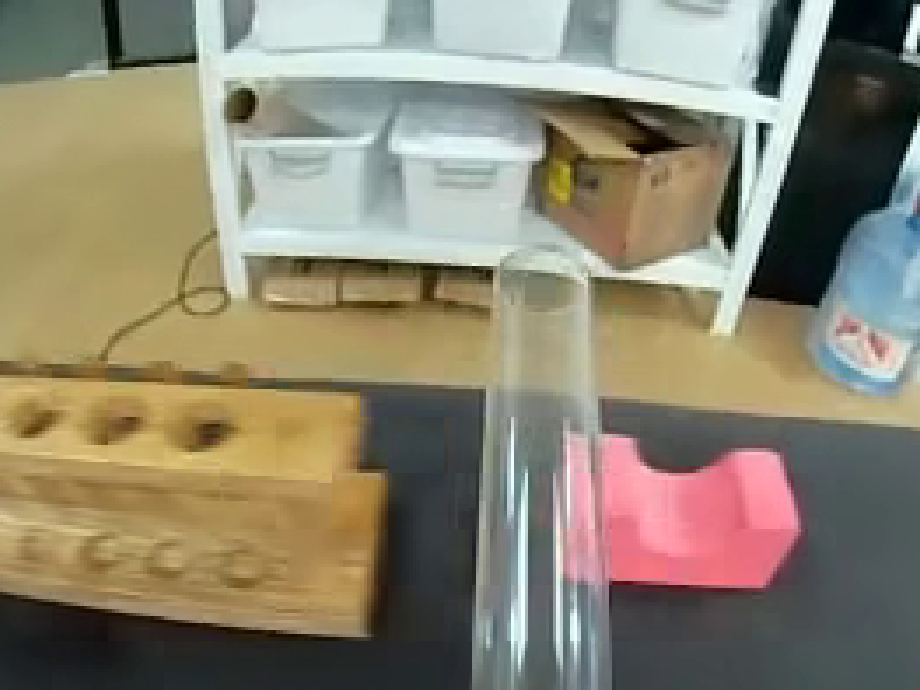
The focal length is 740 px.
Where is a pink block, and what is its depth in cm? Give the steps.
Location: (683, 520)
Opposite edges: (695, 590), (702, 467)
Apparent size = √((702 - 695)² + (590 - 467)²) = 123 px
True size ≈ 4.9 cm
Distance = focal length · true size / apparent size = 740 · 4.9 / 123 = 29.5 cm
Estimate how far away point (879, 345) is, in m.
1.536
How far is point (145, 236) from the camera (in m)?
1.735
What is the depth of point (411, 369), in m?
1.493
